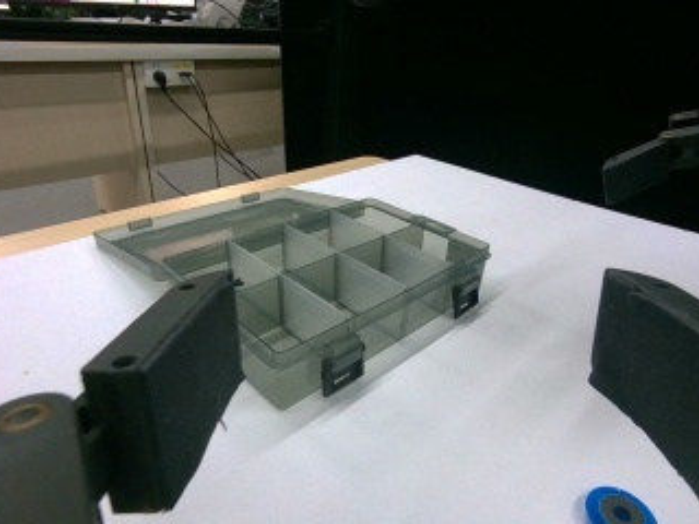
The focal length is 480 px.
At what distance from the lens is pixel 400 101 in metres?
1.17

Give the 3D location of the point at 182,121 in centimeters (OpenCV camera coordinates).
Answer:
(-40.1, -34.1, 117.2)

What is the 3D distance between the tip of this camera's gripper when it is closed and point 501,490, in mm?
150

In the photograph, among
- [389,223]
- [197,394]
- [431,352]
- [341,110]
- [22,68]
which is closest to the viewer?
[197,394]

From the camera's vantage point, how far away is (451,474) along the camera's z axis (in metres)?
0.22

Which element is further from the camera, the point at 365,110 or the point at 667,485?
the point at 365,110

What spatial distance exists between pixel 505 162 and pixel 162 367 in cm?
104.1

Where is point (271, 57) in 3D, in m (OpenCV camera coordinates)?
(-0.201, -0.537, 1.257)

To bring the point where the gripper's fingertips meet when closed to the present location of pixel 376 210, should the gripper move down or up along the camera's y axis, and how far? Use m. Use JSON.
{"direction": "up", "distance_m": 0.054}

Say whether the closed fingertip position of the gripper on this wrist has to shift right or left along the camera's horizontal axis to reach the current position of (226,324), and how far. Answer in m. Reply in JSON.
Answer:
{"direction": "left", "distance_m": 0.038}

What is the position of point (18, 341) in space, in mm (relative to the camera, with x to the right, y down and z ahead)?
(-200, 48, 299)

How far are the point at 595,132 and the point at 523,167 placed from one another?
0.16 metres

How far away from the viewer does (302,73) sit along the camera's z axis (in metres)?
1.23

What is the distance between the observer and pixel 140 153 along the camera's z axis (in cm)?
113.4

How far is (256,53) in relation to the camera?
1.22 meters

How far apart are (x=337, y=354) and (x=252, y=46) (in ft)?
3.71

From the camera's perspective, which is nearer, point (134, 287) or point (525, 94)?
point (134, 287)

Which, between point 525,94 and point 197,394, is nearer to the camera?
point 197,394

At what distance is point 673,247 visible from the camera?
0.47 meters

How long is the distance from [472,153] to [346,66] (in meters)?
0.39

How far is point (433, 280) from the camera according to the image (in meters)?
0.30

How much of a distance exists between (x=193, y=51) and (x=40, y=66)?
30.4cm

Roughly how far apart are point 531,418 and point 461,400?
0.04 meters

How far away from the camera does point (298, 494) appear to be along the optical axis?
210 millimetres

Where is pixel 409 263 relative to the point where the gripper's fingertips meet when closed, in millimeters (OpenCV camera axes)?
(28, -7, 235)

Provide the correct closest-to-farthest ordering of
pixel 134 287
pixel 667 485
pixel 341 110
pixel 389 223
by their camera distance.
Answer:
pixel 667 485 < pixel 134 287 < pixel 389 223 < pixel 341 110

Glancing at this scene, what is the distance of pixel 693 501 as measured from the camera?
20.8 cm
